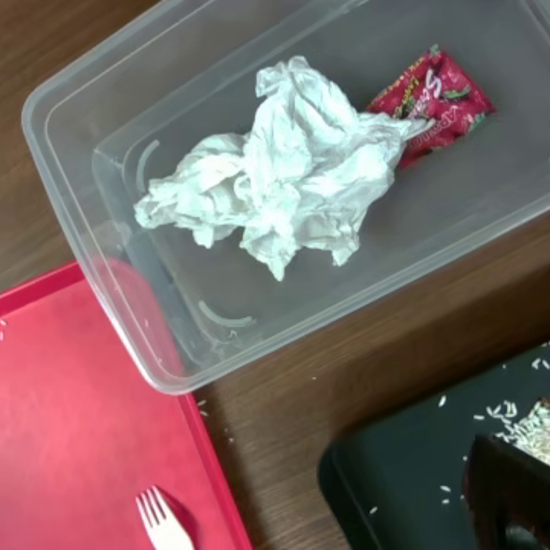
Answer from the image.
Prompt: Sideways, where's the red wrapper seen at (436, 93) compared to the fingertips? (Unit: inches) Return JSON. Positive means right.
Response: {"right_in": 5.1}

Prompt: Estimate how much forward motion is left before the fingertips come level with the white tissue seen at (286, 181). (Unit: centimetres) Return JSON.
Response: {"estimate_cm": 22.9}

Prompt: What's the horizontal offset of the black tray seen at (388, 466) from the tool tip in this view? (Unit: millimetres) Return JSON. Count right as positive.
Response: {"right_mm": 106}

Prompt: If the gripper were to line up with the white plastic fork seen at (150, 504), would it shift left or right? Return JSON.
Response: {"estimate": "left"}

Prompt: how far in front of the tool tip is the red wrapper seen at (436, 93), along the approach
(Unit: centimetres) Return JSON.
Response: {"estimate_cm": 25.5}

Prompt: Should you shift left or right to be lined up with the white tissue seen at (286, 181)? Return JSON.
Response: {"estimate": "right"}

